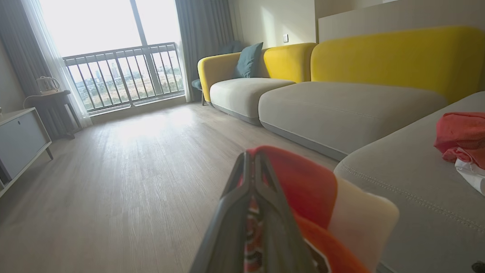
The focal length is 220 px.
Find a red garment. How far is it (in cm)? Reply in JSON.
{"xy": [307, 180], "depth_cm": 10.3}
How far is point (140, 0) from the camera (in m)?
3.101
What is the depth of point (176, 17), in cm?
320.4
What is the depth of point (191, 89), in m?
3.553
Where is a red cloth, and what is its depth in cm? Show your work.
Position in the image: (472, 141)
Opposite edges: (477, 164), (478, 112)
Apparent size = √((478 - 477)² + (164 - 112)²) = 52 px
Physical size ≈ 10.7 cm
Distance = focal length · physical size / apparent size = 220 · 10.7 / 52 = 45.3 cm
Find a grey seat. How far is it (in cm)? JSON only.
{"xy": [458, 229], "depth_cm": 40.8}
